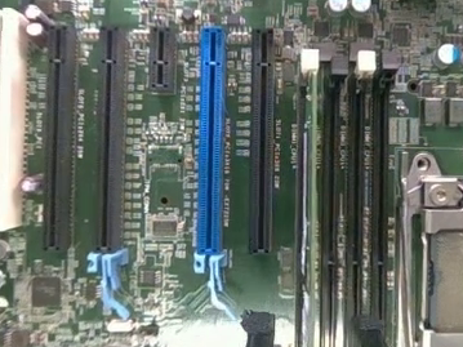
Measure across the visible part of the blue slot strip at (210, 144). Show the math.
Actual size ~ 9.1 cm
Opposite edges: (208, 257), (213, 27)
Apparent size = sqrt((213 - 208)**2 + (257 - 27)**2) = 230 px
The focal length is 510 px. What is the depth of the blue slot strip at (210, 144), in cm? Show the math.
Depth = focal length * actual size / apparent size = 510 * 9.1 / 230 = 20.2 cm
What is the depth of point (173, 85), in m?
0.205
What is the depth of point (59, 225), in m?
0.199
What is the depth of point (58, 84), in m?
0.202
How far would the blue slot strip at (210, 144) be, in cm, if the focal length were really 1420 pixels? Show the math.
Depth = focal length * actual size / apparent size = 1420 * 9.1 / 230 = 56.2 cm
